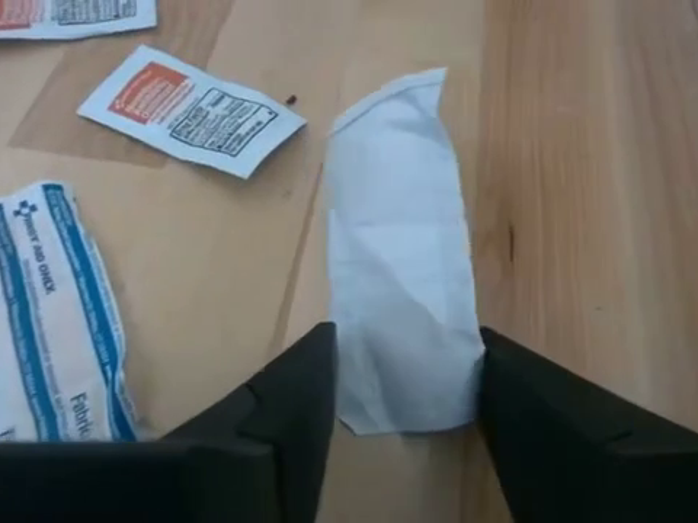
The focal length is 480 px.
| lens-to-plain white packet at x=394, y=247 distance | 0.111 meters. |
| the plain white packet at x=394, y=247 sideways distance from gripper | 0.002 meters left. |
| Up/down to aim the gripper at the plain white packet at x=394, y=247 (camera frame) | Up. |
